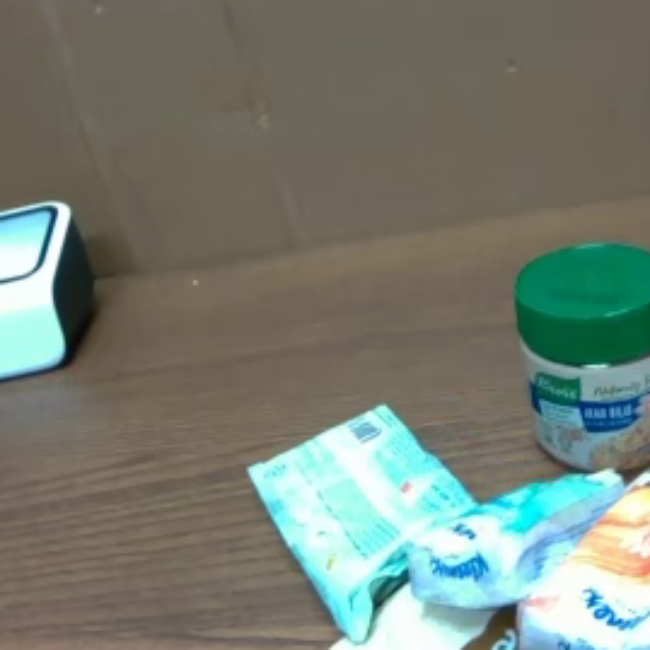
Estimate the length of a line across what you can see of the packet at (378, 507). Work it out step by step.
True size: about 7.1 cm
Opposite edges: (298, 558), (444, 467)
Apparent size = sqrt((444 - 298)^2 + (558 - 467)^2) = 172 px
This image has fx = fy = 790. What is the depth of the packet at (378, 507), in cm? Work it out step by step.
Depth = focal length * true size / apparent size = 790 * 7.1 / 172 = 32.6 cm
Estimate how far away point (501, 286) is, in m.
0.517
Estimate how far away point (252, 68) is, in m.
0.594
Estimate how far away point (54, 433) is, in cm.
48.4
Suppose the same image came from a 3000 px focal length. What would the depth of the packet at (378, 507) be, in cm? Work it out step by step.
Depth = focal length * true size / apparent size = 3000 * 7.1 / 172 = 123.8 cm
